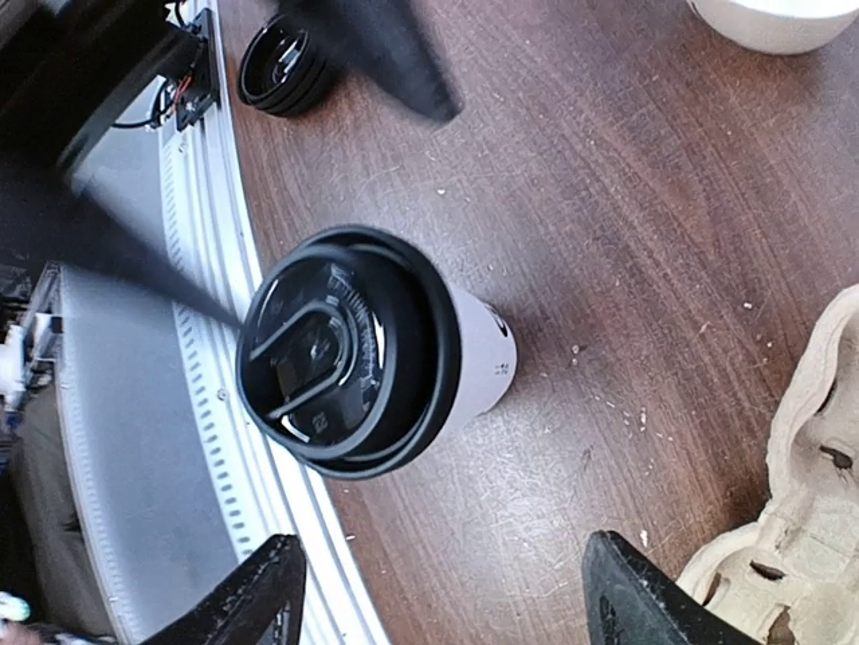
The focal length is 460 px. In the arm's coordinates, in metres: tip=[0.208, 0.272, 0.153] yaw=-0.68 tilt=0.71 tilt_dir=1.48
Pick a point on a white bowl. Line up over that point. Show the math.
White bowl: pixel (761, 26)
Going straight down, the gripper lands at: (563, 464)
Gap right in the image ≈ 0.125 m
Gap up in the image ≈ 0.190 m
Image right, in the arm's axes = (cos(yaw), sin(yaw)) = (cos(-0.68), sin(-0.68)) = (0.778, -0.629)
Image up, in the arm's axes = (-sin(yaw), cos(yaw)) = (0.629, 0.778)
Move = gap right × image right + gap up × image up = 0.125 × (0.778, -0.629) + 0.190 × (0.629, 0.778) = (0.217, 0.069) m
Target = tip + move = (0.208, 0.272) + (0.217, 0.069) = (0.425, 0.341) m
Distance to move = √(0.217² + 0.069²) = 0.228 m
Lined up before the move (within 0.02 m)? 0.228 ≥ 0.02, so no
